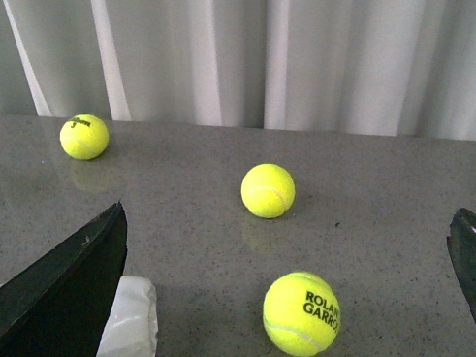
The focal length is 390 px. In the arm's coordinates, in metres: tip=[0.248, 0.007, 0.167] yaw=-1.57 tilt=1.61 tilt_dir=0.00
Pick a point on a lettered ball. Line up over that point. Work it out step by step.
Lettered ball: at (300, 312)
Where the gripper would land: below the image
Gap right in the image ≈ 0.028 m
Gap up in the image ≈ 0.133 m
Image right, in the arm's axes = (cos(yaw), sin(yaw)) = (cos(-1.57), sin(-1.57)) = (0.001, -1.000)
Image up, in the arm's axes = (-sin(yaw), cos(yaw)) = (1.000, 0.001)
Move = gap right × image right + gap up × image up = 0.028 × (0.001, -1.000) + 0.133 × (1.000, 0.001) = (0.133, -0.028) m
Target = tip + move = (0.248, 0.007) + (0.133, -0.028) = (0.381, -0.021) m
Distance to move = √(0.133² + (-0.028)²) = 0.136 m
Lined up to begin with (within 0.02 m)? 0.136 ≥ 0.02, so no
